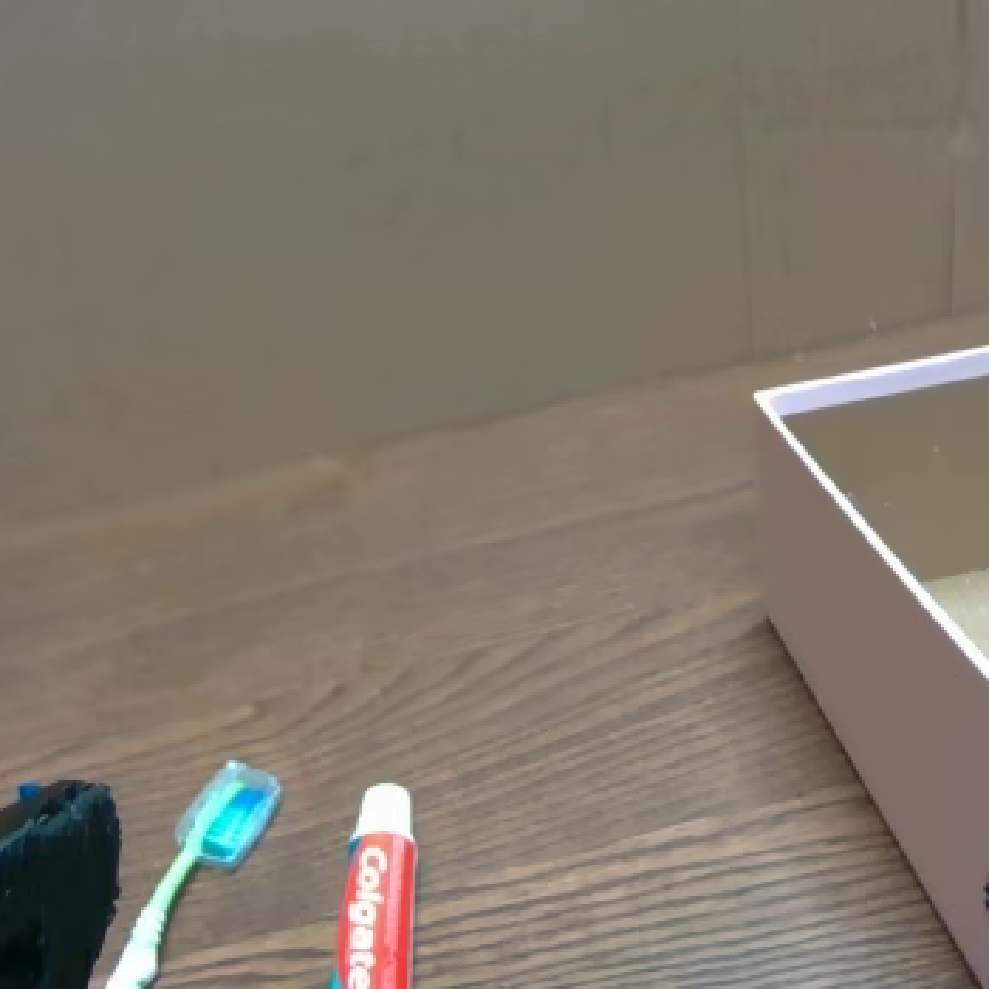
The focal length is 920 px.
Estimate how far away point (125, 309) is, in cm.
54.5
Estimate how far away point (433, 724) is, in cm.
36.7
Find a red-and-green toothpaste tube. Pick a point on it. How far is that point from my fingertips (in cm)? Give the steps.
Where the fingertips would meet: at (546, 837), depth ≈ 9.5 cm
Red-and-green toothpaste tube: at (368, 950), depth ≈ 26.2 cm
Ahead = object depth - fingertip depth = 26.2 - 9.5 = 16.7 cm
Right of the fingertips ≈ -5.3 cm
Down from the fingertips ≈ 9.2 cm
Straight-line distance = √(ahead² + right² + down²) = √(16.7² + (-5.3)² + 9.2²) = 19.8 cm
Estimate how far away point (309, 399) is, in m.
0.59
